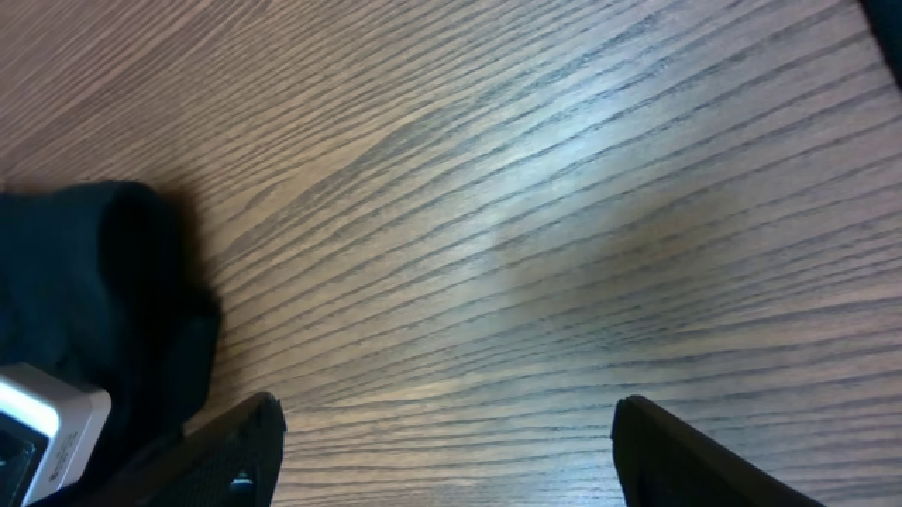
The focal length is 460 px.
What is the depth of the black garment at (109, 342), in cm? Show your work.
True span: about 13.9 cm
Opposite edges: (109, 182), (109, 475)
Span in the image = 475 - 182 = 293 px
Distance = focal length * true span / span in the image = 460 * 13.9 / 293 = 21.8 cm
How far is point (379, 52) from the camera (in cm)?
20.7
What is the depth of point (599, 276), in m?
0.19
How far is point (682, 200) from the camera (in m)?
0.17
